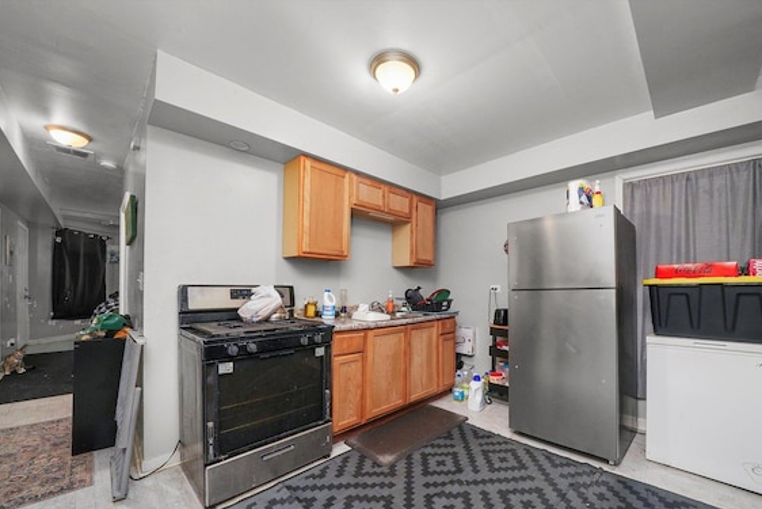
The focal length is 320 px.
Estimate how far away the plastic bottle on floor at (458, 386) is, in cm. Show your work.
Edge pixels: (457, 370), (460, 401)
Actual size ≈ 35.4 cm
Size in the image = √((460 − 457)² + (401 − 370)²) = 31 px
Distance from the camera = focal length × actual size / size in the image = 320 × 35.4 / 31 = 365.4 cm
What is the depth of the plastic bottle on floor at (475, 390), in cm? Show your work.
Edge pixels: (476, 373), (475, 412)
Actual size ≈ 39.4 cm
Size in the image = √((476 − 475)² + (412 − 373)²) = 39 px
Distance from the camera = focal length × actual size / size in the image = 320 × 39.4 / 39 = 323.3 cm
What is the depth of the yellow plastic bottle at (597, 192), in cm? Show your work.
Edge pixels: (597, 179), (598, 207)
Actual size ≈ 21.9 cm
Size in the image = √((598 − 597)² + (207 − 179)²) = 28 px
Distance from the camera = focal length × actual size / size in the image = 320 × 21.9 / 28 = 250.3 cm
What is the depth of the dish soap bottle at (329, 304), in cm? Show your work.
Edge pixels: (330, 288), (327, 320)
Actual size ≈ 28.5 cm
Size in the image = √((330 − 327)² + (320 − 288)²) = 32 px
Distance from the camera = focal length × actual size / size in the image = 320 × 28.5 / 32 = 285.0 cm
